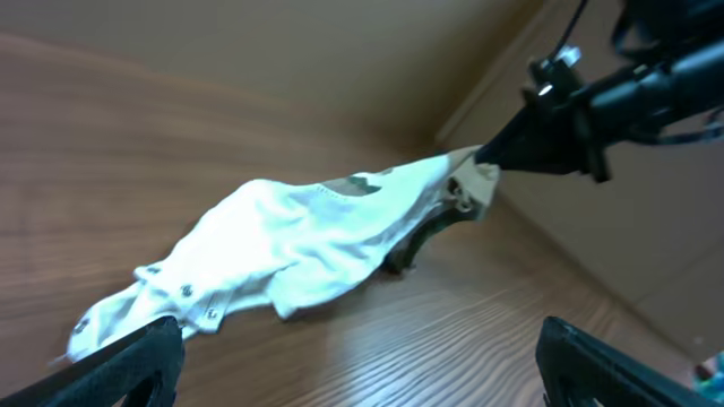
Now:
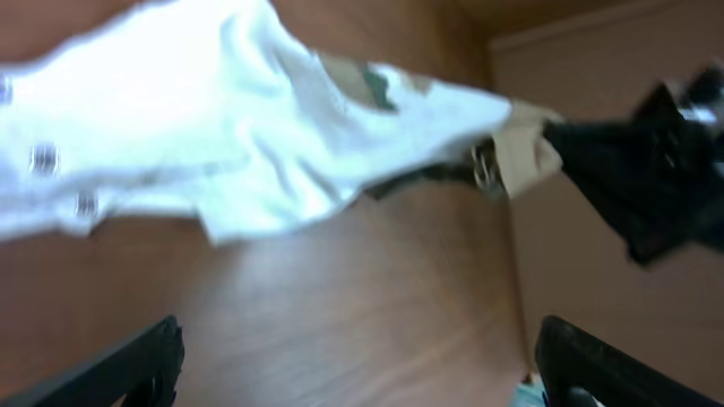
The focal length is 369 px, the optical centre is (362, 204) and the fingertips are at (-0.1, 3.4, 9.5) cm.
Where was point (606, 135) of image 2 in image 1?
[509, 133]
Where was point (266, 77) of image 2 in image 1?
[288, 214]
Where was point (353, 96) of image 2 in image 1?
[347, 192]
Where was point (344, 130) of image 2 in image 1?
[352, 213]
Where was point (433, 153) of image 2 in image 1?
[420, 203]
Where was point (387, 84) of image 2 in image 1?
[365, 178]
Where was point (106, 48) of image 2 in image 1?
[197, 237]
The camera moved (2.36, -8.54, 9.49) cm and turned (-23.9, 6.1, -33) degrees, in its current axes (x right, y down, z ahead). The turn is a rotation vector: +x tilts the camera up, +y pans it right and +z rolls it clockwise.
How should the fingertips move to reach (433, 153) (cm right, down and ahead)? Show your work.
Same point in image 1: (420, 203)
Lens distortion: small
With the camera's turn undone = (420, 203) rotated by (23.9, -6.1, 33) degrees = (421, 73)
Parallax in y = 73 - 153 = -80 px
Pixels from centre = 73 - 204 = -131 px
Depth = (focal length * move down - pixels from centre * move ahead) / parallax = (369 * (-8.54) - (-131) * 9.49) / (-80) = (-3151.26 - (-1243.19)) / (-80) = -1908.07 / (-80) = 23.9 cm
Right of the camera = (x - centre x) * depth / focal length = (433 - 362) * 23.9 / 369 = 4.6 cm
Down from the camera = (y - centre y) * depth / focal length = (153 - 204) * 23.9 / 369 = -3.3 cm
Offset = (right, down, depth) - fingertips = (4.6, -3.3, 23.9) - (-0.1, 3.4, 9.5) = (4.7, -6.7, 14.4) cm
If I closed now, would that point be between the fingertips? no
